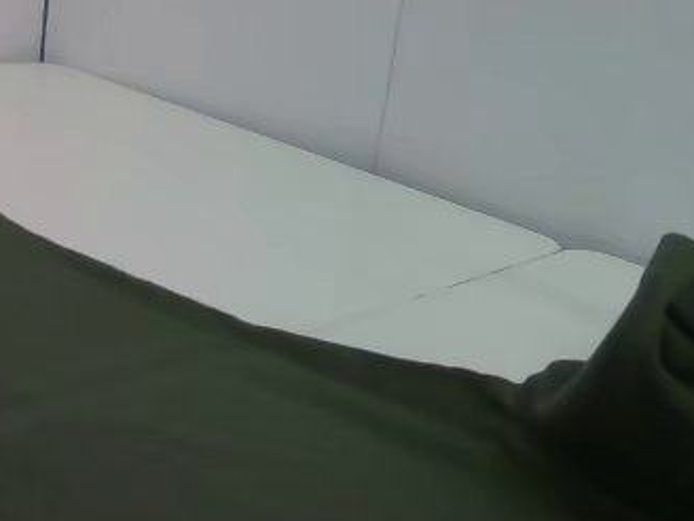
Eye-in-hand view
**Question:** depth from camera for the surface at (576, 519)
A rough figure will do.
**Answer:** 54 centimetres

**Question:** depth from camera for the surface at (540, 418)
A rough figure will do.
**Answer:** 59 centimetres

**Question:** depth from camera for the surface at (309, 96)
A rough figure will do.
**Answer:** 111 centimetres

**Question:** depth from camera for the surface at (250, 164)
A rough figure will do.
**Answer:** 104 centimetres

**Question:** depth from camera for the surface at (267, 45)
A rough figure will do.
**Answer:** 112 centimetres

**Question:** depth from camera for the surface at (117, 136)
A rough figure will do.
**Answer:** 104 centimetres

